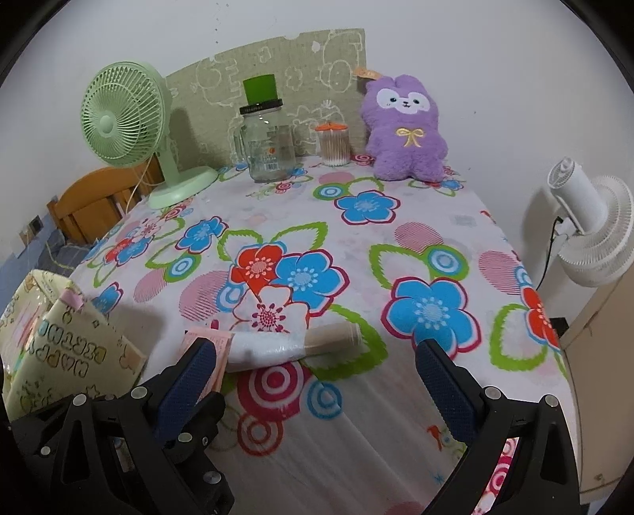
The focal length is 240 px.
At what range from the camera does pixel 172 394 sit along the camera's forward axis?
66mm

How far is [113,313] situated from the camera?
0.21 m

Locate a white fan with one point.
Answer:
(591, 226)

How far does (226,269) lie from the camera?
0.24 meters

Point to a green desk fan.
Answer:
[123,119]

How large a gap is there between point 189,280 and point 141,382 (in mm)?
119

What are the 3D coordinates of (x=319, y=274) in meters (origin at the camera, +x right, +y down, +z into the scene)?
(0.004, 0.003, 0.215)

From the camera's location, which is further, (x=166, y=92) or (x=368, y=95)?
(x=368, y=95)

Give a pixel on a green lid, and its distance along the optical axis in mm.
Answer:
[260, 89], 292 mm

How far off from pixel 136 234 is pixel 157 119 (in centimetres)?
20.4

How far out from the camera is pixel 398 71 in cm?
32.9

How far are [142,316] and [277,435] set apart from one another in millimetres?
181

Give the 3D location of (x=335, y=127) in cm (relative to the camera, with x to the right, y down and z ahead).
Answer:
(3.3, -23.2, 34.4)

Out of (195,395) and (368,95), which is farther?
(368,95)

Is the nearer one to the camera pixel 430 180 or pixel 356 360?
pixel 356 360

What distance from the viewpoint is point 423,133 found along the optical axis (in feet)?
1.00

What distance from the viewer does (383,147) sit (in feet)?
1.08

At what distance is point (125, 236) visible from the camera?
1.144 feet

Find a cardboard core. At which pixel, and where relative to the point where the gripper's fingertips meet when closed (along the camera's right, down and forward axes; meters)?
(328, 338), offset (0.008, 0.007, 0.024)

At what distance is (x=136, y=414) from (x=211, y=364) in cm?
5.2

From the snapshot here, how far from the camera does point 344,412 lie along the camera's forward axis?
0.419 ft

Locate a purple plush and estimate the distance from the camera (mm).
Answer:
(404, 131), 308 mm
